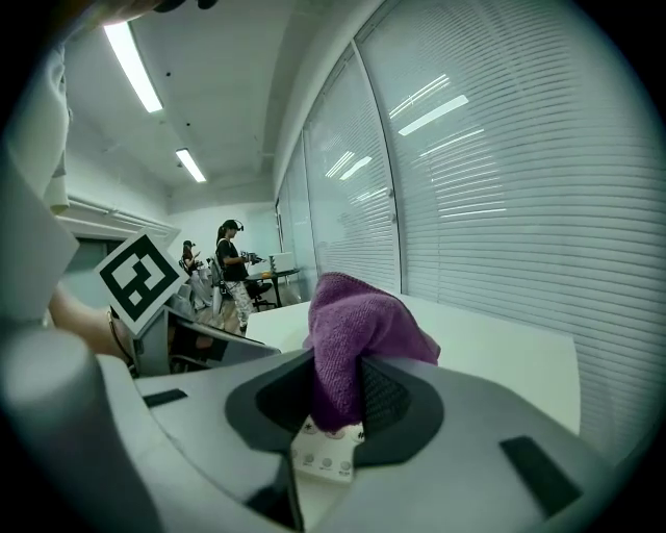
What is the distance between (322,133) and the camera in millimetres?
1066

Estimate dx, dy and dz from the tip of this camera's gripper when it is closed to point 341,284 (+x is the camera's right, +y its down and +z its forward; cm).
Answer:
(1.2, -4.1, 1.3)

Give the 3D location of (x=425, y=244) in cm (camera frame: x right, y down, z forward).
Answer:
(33.0, -9.1, 53.2)

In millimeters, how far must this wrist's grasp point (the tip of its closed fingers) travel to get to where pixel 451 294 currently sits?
534

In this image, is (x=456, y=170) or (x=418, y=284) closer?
(x=456, y=170)

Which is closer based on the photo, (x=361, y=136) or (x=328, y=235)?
(x=361, y=136)

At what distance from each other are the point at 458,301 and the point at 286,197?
112.10 inches

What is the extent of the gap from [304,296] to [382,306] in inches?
99.46

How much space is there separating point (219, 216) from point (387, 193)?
15.204 feet

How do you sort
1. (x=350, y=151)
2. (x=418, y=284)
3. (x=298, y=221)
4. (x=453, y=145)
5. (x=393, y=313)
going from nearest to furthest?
1. (x=393, y=313)
2. (x=453, y=145)
3. (x=418, y=284)
4. (x=350, y=151)
5. (x=298, y=221)

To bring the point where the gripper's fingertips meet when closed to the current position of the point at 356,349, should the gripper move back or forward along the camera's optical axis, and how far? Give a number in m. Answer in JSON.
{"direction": "back", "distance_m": 0.022}

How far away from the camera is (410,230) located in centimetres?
57.9

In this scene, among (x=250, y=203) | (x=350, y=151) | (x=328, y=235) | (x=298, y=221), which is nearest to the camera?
(x=350, y=151)

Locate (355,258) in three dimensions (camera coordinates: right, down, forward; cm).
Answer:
(12.1, -6.1, 95.4)

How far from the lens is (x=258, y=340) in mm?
380

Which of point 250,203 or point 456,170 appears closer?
point 456,170

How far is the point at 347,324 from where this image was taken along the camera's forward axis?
0.310 ft

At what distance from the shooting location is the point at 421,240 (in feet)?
1.774

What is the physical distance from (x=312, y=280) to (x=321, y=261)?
0.445m

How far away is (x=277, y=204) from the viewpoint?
3885 millimetres

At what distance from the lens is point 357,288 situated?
0.119 m

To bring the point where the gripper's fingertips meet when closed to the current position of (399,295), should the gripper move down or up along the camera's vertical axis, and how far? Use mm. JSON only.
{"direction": "down", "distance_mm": 58}

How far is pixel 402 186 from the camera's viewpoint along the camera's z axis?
1.868 feet

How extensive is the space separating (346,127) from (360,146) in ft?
0.803

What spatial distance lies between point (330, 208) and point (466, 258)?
3.166 feet

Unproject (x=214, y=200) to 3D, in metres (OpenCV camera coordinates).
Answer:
(-3.282, -1.862, 3.467)

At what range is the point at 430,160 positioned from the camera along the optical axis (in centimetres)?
43.2
